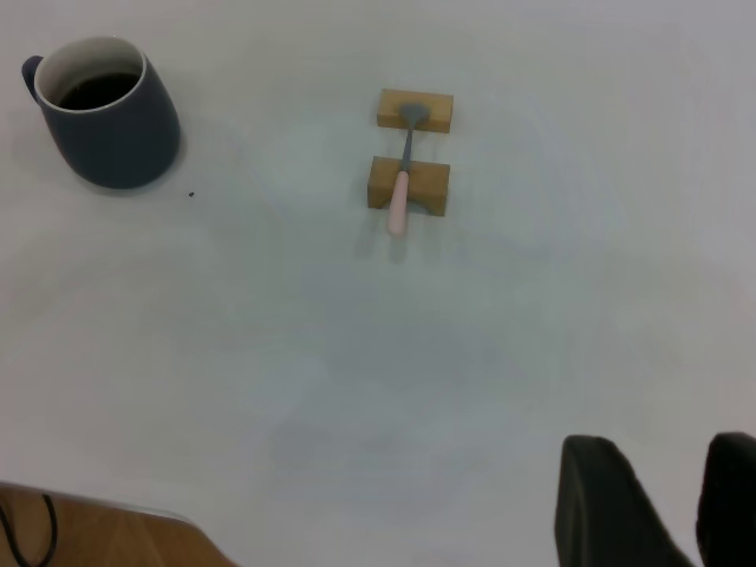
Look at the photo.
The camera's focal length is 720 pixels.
- Based on the photo, is the cup seen at (100, 95) narrow enough to grip with fingers that open to 5 cm? Reply YES or NO.
- NO
- In this photo, with respect to the cup seen at (100, 95), does the spoon seen at (414, 112) appear left or right?
- right
